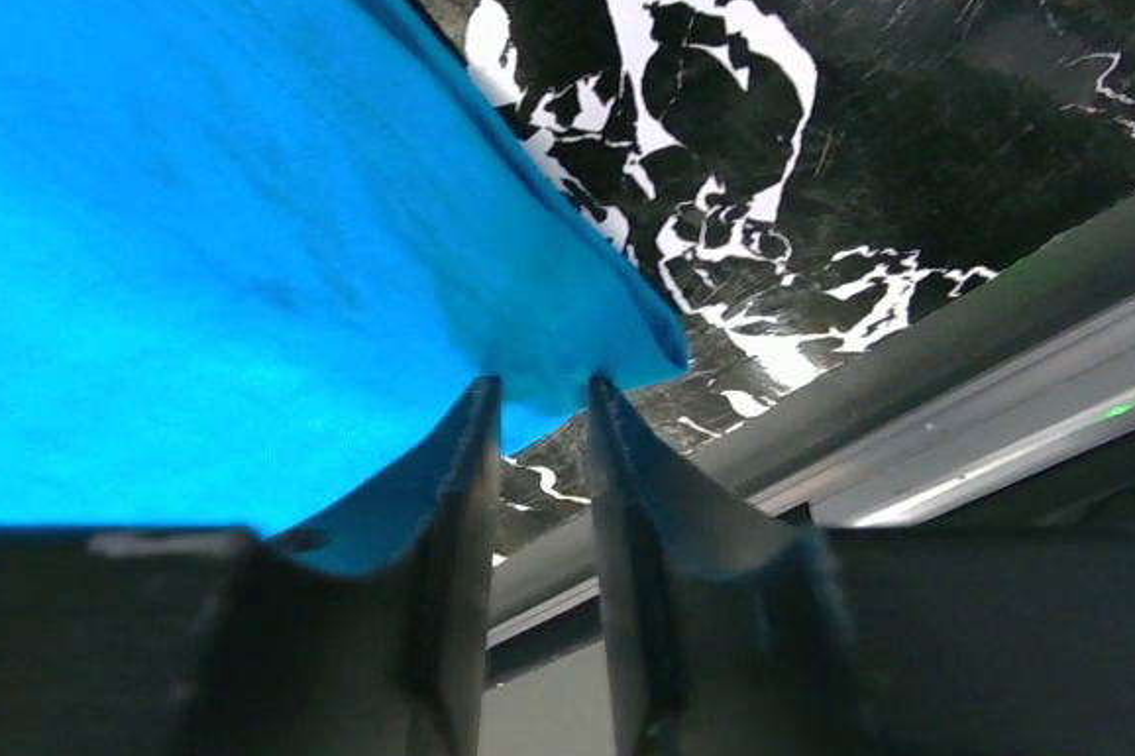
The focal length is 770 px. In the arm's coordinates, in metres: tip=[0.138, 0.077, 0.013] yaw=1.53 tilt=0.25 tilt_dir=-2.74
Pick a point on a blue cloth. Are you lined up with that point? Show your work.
Blue cloth: pixel (236, 230)
Spot straight below the gripper: (545, 381)
Gap right in the picture ≈ -0.055 m
Gap up in the picture ≈ 0.034 m
Picture right, in the arm's axes = (cos(yaw), sin(yaw)) = (cos(1.53), sin(1.53)) = (0.041, 0.999)
Picture up, in the arm's axes = (-sin(yaw), cos(yaw)) = (-0.999, 0.041)
Move = gap right · picture right + gap up · picture up = -0.055 · (0.041, 0.999) + 0.034 · (-0.999, 0.041) = (-0.036, -0.054) m
Goal = tip + move = (0.138, 0.077) + (-0.036, -0.054) = (0.102, 0.023) m
Distance to move = √((-0.036)² + (-0.054)²) = 0.065 m
Lined up (within 0.02 m)? 0.065 ≥ 0.02, so no
